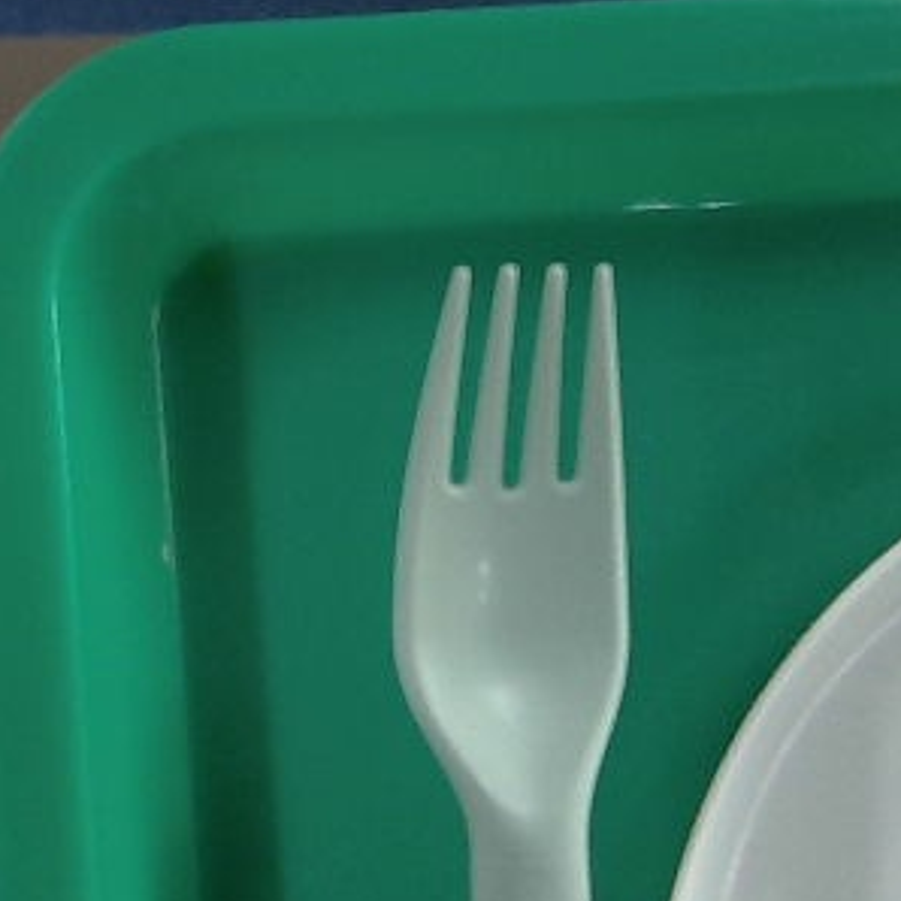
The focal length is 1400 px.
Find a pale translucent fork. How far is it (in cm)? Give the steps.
Pixel: (512, 600)
Opposite edges: (406, 689), (621, 689)
Span in the image = 621 - 406 = 215 px
True span ≈ 2.9 cm
Depth = focal length × true span / span in the image = 1400 × 2.9 / 215 = 18.9 cm
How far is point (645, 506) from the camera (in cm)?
21.9
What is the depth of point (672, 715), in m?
0.217
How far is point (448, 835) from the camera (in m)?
0.214
